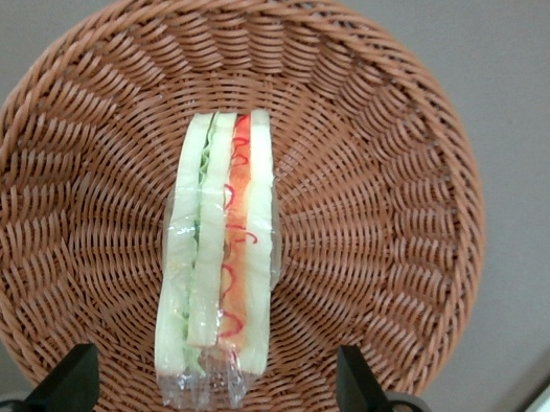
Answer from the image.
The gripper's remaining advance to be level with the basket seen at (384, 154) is 10.7 cm.
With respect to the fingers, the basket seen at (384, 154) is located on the right.
